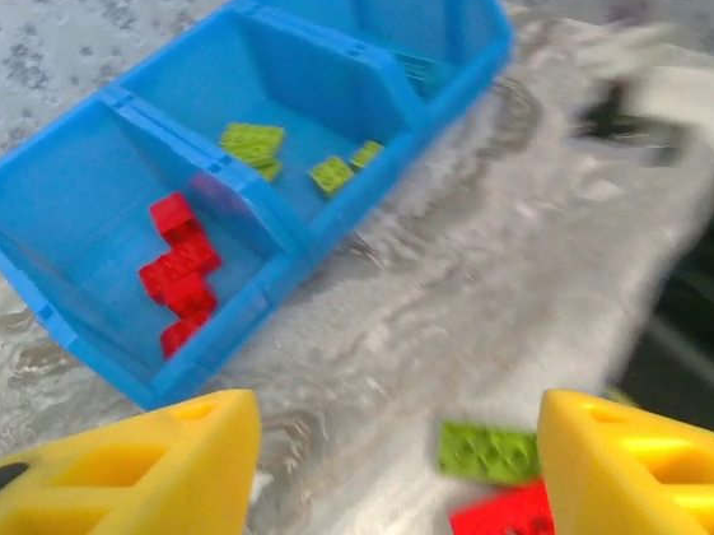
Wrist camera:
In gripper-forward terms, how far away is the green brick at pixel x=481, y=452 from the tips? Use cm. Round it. around 15 cm
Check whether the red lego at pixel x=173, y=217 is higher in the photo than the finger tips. yes
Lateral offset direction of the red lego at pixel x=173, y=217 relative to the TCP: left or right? left
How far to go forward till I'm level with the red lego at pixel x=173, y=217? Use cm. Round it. around 33 cm
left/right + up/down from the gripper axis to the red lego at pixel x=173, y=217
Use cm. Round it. left 20 cm, down 11 cm
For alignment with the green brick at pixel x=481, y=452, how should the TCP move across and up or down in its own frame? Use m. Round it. right 0.05 m, down 0.19 m
